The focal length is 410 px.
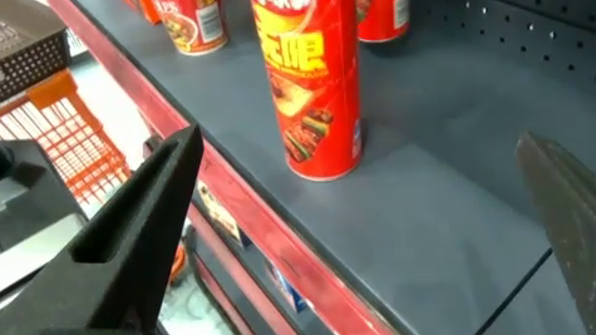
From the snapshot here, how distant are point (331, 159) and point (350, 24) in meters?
0.11

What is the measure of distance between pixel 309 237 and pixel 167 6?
1.013 ft

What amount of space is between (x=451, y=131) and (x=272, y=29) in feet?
0.64

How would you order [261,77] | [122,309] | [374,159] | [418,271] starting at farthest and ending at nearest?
[261,77] > [374,159] > [418,271] > [122,309]

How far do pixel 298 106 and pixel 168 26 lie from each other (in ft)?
0.91

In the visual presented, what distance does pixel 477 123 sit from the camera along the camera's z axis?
360 mm

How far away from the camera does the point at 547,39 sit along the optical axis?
368 millimetres

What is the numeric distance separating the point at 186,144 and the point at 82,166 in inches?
45.98

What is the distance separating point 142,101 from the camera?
49.7cm

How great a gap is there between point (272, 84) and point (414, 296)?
0.18 metres

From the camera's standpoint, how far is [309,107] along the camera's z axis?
0.28 metres

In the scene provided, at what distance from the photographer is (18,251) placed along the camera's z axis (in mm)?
477

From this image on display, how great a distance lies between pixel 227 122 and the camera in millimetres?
412

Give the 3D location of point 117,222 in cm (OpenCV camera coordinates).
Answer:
(-3.8, 1.2, 9.1)

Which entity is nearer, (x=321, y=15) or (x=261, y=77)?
(x=321, y=15)

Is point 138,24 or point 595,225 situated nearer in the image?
point 595,225

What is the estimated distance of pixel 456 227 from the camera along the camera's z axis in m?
0.30

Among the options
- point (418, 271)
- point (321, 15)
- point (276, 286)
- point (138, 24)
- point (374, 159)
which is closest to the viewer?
point (321, 15)

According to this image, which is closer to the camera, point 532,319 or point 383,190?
point 532,319

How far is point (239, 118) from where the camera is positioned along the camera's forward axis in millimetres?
414

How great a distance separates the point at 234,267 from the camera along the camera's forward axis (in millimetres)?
834

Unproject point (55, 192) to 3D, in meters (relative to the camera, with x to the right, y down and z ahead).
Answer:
(-0.303, 0.031, 0.544)

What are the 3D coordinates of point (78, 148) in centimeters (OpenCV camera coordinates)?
(-57.3, -5.1, 112.6)
